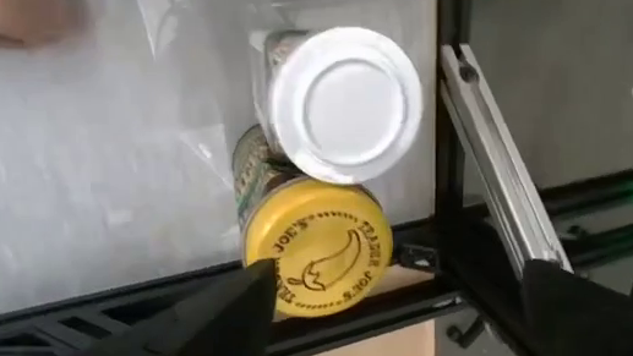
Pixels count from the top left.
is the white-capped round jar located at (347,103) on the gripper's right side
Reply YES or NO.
NO.
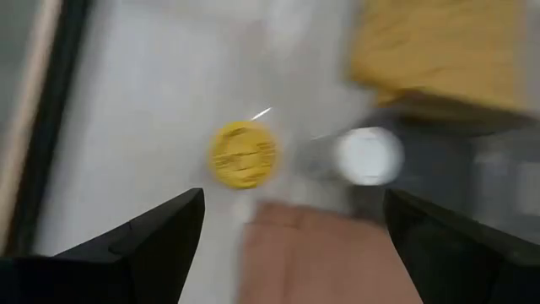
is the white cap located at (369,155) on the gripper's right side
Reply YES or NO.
YES.
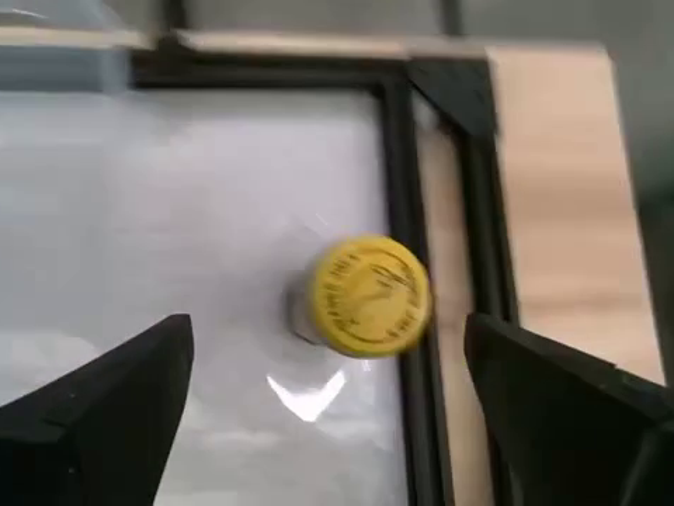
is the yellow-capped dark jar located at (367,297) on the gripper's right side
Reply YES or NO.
YES.
